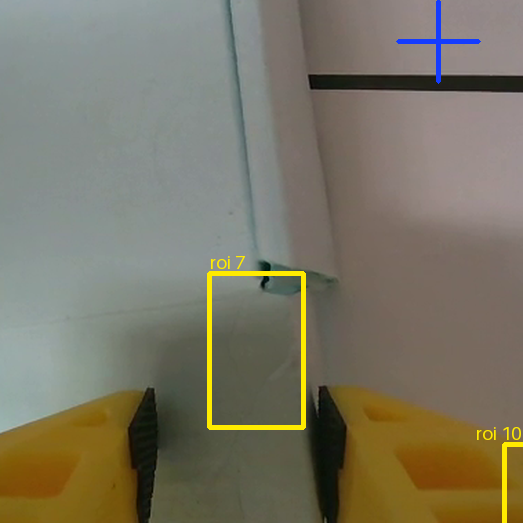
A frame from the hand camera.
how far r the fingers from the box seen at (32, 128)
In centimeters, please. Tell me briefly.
The box seen at (32, 128) is located 7.3 centimetres from the end effector's fingertips.

